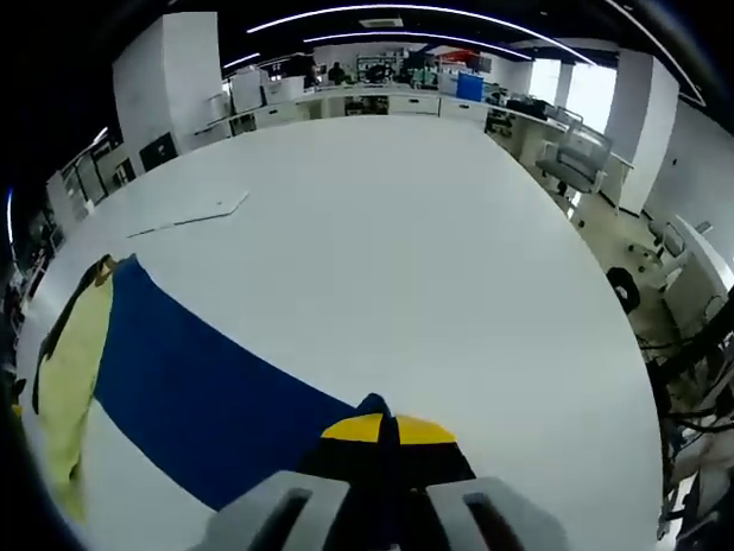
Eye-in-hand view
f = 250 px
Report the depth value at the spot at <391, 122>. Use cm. Maybe 54.3 centimeters.
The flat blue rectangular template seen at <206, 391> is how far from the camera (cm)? Roughly 12.5 centimeters.
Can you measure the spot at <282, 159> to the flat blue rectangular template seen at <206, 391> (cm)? Roughly 39.8 centimeters.
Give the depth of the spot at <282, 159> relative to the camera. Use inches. 15.8 inches.
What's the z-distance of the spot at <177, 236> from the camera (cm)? Depth: 26.5 centimeters.
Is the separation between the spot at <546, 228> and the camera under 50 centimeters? Yes
